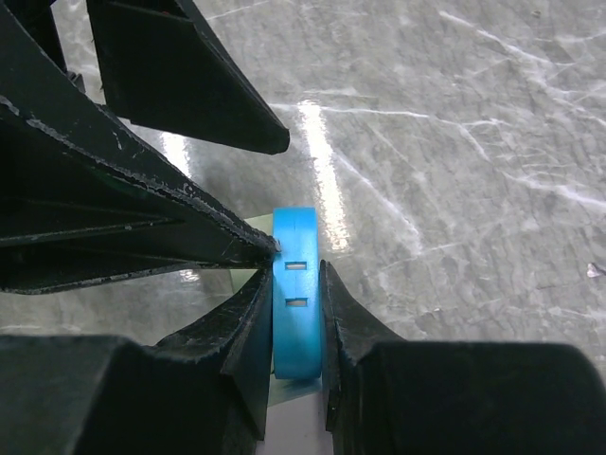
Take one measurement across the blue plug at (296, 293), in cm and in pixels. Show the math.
Real size ≈ 1.3 cm
Edge pixels: (273, 293), (318, 293)
Apparent size = 318 − 273 = 45 px
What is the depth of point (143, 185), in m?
0.092
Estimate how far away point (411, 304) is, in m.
0.223
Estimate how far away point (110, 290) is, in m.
0.221
